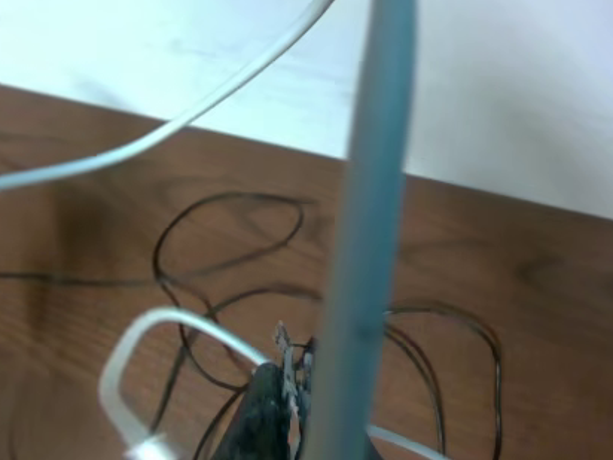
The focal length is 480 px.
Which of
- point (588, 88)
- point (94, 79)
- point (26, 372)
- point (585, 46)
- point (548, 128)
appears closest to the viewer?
point (585, 46)

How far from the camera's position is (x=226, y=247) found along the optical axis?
0.57 meters

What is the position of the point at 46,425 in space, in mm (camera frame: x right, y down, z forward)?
(-273, 205, 490)

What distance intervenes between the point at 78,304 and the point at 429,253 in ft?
1.35

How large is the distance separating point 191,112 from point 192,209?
0.12 metres

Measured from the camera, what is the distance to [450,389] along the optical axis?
497 mm

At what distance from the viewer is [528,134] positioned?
1.607 feet

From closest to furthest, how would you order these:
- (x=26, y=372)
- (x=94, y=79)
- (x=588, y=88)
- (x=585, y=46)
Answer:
(x=585, y=46) → (x=588, y=88) → (x=26, y=372) → (x=94, y=79)

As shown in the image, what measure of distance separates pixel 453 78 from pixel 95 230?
443 millimetres

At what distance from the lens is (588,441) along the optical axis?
18.63 inches

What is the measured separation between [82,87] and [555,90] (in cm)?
57.2

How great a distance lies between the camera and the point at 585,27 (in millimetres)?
374

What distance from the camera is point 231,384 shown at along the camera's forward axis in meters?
0.50

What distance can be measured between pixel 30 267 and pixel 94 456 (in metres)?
0.24

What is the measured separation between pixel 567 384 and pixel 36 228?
632 mm

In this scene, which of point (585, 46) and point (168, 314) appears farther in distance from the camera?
point (168, 314)

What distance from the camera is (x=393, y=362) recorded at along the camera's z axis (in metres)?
0.51

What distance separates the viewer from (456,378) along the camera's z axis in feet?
1.65

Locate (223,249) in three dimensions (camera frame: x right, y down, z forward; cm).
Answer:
(-9.9, 2.3, 57.2)

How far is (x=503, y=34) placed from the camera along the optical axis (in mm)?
399

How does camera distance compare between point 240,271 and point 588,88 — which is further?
point 240,271

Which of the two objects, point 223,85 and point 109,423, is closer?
point 109,423

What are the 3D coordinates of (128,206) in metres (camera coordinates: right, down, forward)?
(-0.226, -0.030, 0.602)
